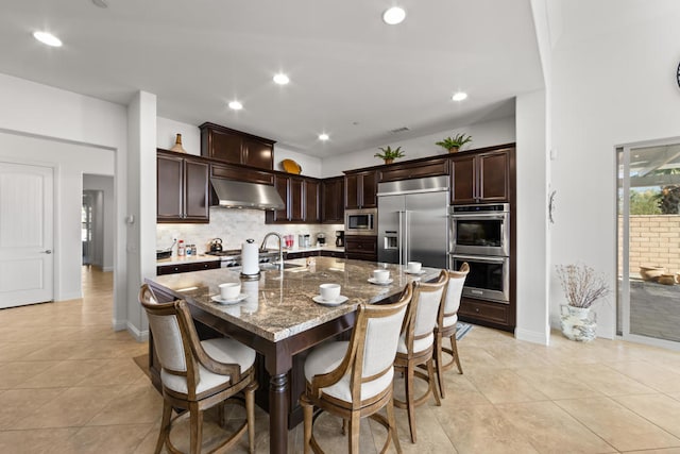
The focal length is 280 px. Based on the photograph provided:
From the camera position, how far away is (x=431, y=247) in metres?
3.97

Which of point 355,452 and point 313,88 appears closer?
point 355,452

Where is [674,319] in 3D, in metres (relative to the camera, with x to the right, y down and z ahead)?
(3.66, 1.01, 3.07)

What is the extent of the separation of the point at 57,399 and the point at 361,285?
245 centimetres

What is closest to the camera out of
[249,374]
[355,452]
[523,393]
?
[355,452]

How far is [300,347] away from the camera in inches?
50.8

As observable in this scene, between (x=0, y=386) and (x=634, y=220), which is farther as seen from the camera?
(x=634, y=220)

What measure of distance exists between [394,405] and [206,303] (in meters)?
1.39

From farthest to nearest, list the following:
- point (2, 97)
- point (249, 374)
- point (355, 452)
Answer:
point (2, 97) > point (249, 374) > point (355, 452)

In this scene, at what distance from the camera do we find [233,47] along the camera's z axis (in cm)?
233

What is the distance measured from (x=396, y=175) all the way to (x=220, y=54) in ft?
9.36

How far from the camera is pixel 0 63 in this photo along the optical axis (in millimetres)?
2572

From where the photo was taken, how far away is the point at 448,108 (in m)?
3.58

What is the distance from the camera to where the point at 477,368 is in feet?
8.55

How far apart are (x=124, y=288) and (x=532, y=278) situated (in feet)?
16.0

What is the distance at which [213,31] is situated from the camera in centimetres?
214

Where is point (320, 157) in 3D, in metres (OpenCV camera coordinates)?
(-0.44, -1.54, 6.27)

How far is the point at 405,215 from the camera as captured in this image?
4230 mm

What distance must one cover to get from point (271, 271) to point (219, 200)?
1982 millimetres

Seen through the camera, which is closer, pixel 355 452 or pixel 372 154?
pixel 355 452

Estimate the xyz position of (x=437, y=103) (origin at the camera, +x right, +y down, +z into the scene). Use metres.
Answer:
(1.19, -1.50, 3.43)

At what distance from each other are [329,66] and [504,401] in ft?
10.3

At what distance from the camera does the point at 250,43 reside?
2.28 metres
